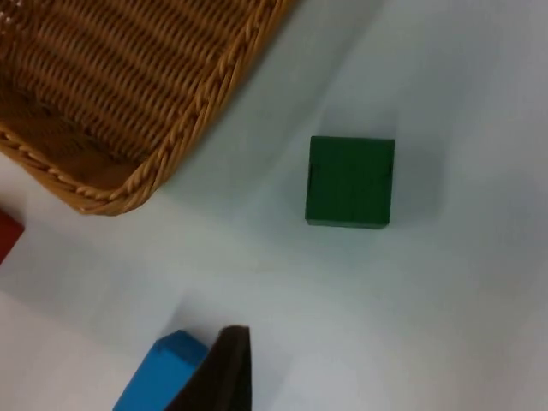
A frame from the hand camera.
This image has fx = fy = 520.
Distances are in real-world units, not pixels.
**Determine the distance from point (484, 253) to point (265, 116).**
16.8 centimeters

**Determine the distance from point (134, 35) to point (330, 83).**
13.9 centimeters

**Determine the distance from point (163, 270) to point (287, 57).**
16.8 centimeters

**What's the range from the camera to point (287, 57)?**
35.8 centimeters

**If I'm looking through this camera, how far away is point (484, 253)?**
33.1 centimeters

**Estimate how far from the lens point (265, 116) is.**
35.6 centimeters

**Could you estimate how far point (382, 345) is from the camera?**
33.4 centimeters

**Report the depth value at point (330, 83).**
35.2 centimeters

